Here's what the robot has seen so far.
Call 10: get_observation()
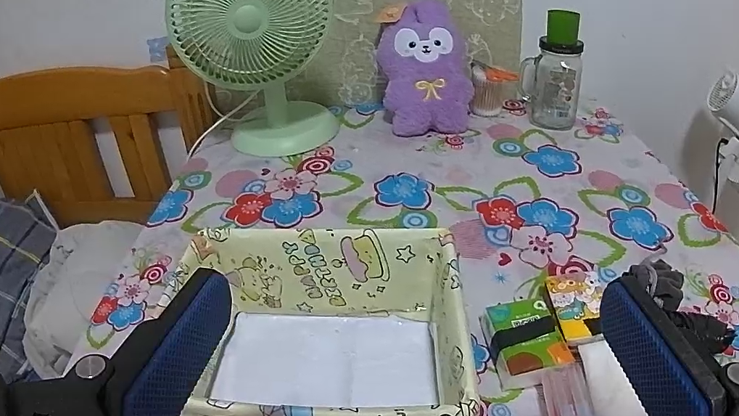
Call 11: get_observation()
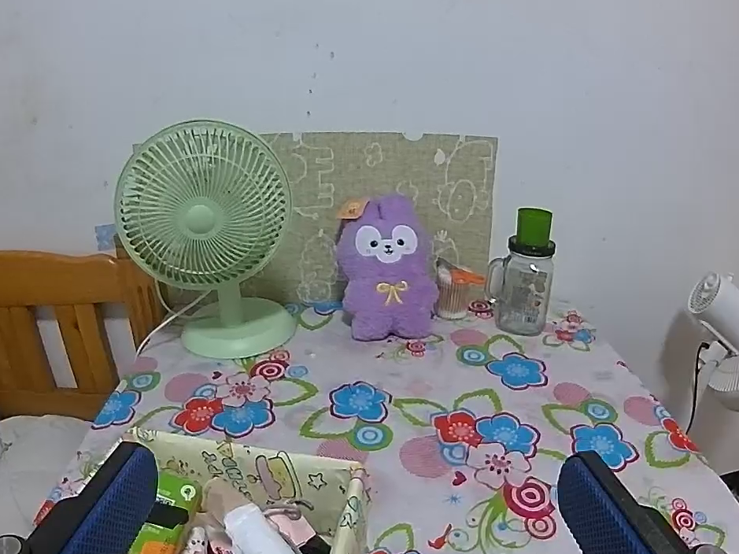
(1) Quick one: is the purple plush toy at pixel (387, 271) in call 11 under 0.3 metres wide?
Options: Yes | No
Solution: Yes
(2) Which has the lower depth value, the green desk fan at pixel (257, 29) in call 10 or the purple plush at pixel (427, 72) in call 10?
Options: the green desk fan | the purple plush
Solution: the green desk fan
